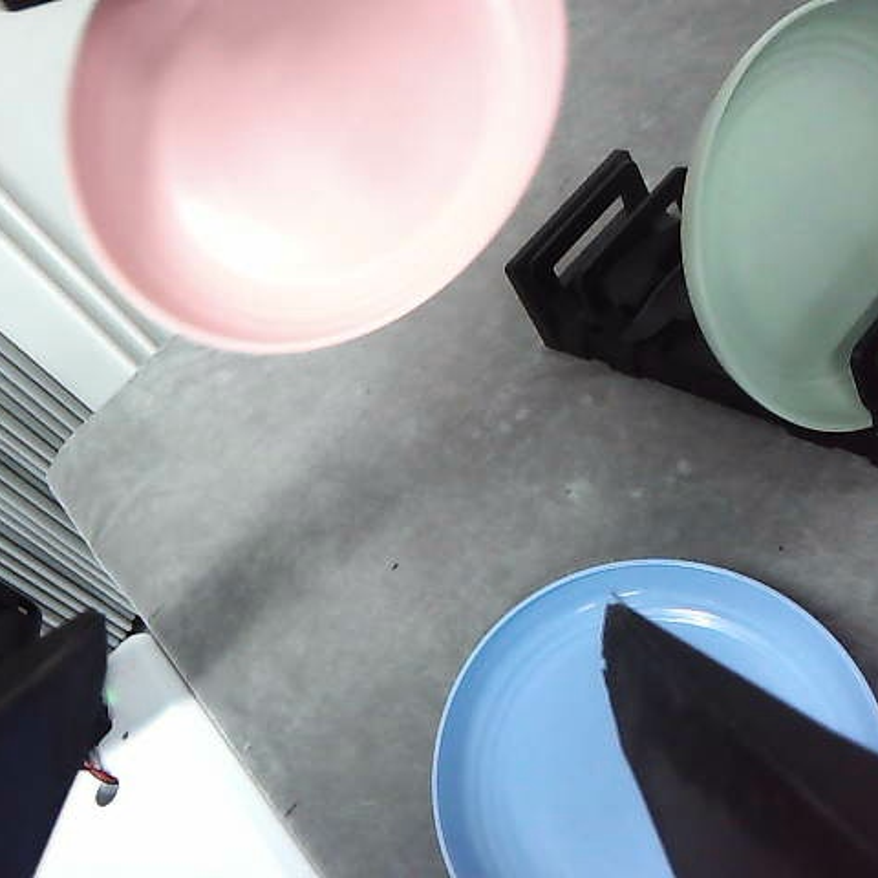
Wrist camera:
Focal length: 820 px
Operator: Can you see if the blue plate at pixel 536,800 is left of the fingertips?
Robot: no
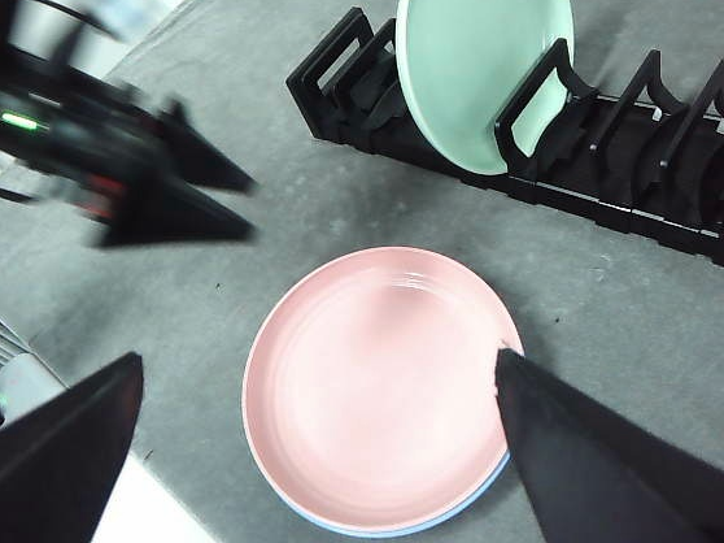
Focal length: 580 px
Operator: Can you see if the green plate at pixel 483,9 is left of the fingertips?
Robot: no
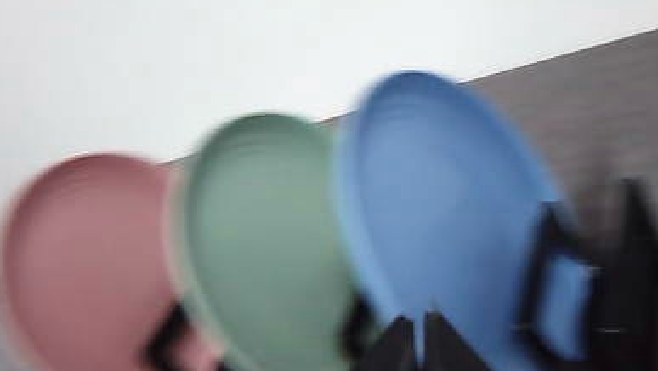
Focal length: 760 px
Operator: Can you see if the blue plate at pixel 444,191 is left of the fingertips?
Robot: no
